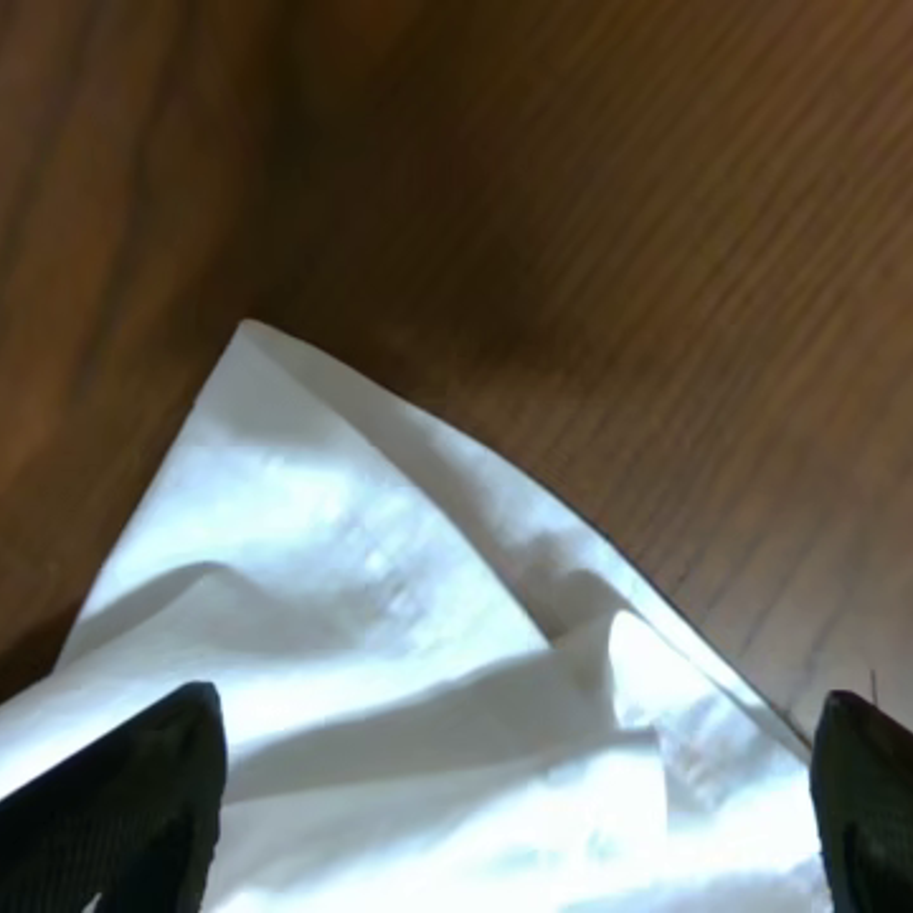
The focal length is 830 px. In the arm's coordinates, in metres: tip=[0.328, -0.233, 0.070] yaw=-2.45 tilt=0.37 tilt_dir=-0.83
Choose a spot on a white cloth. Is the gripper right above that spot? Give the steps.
White cloth: at (508, 749)
Going straight down, the gripper lands at: (528, 596)
Gap right in the picture ~ -0.003 m
Gap up in the picture ~ -0.032 m
Picture right, in the arm's axes = (cos(yaw), sin(yaw)) = (cos(-2.45), sin(-2.45)) = (-0.770, -0.638)
Picture up, in the arm's axes = (-sin(yaw), cos(yaw)) = (0.638, -0.770)
Move = gap right * picture right + gap up * picture up = -0.003 * (-0.770, -0.638) + (-0.032) * (0.638, -0.770) = (-0.018, 0.027) m
Goal = tip + move = (0.328, -0.233) + (-0.018, 0.027) = (0.310, -0.206) m
Length of the move = sqrt((-0.018)**2 + 0.027**2) = 0.032 m
Lined up (within 0.02 m)? 0.032 >= 0.02, so no
